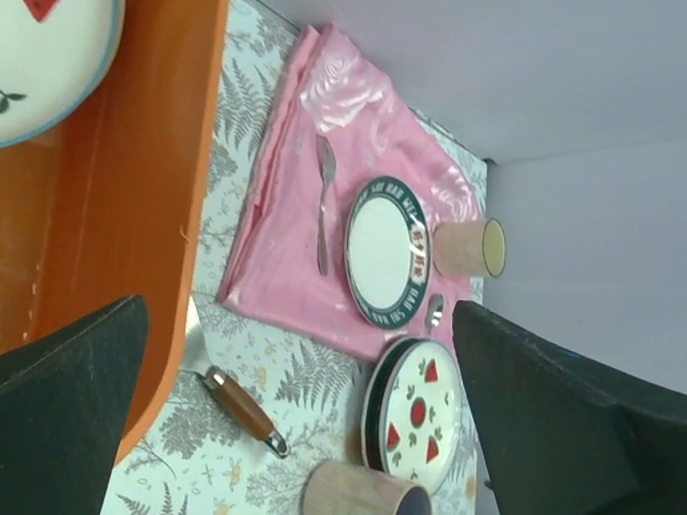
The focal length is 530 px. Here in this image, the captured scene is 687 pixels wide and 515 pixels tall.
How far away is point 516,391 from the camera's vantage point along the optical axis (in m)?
0.108

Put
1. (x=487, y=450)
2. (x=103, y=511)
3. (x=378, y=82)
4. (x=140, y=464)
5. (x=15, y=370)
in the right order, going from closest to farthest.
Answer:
(x=15, y=370) < (x=487, y=450) < (x=103, y=511) < (x=140, y=464) < (x=378, y=82)

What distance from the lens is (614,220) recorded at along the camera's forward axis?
2.999 feet

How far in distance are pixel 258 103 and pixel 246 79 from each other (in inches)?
1.07

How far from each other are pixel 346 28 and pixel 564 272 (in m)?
0.589

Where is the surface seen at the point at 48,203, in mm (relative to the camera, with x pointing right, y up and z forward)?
(-204, 37, 344)

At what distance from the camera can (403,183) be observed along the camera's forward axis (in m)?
0.720

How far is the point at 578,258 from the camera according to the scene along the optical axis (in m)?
0.937

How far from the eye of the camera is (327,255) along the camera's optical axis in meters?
0.613

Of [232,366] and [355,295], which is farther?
[355,295]

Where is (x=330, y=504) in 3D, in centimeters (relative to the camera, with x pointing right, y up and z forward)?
(-1.5, -26.0, 55.4)

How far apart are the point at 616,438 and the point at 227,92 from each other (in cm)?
49.4

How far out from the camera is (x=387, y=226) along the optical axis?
2.326 ft

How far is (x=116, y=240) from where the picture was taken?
30.0 centimetres

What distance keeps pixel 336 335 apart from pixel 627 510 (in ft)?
1.783

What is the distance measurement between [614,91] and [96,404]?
2.636 feet

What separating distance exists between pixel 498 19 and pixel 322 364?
0.438 meters

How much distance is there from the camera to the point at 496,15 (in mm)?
580

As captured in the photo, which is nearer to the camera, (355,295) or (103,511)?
(103,511)

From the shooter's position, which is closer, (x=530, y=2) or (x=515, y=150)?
(x=530, y=2)

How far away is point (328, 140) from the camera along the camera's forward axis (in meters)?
0.622

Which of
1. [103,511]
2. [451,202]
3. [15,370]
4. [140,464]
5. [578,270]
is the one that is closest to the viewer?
[15,370]

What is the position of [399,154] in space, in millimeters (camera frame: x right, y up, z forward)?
(77, 145, 737)
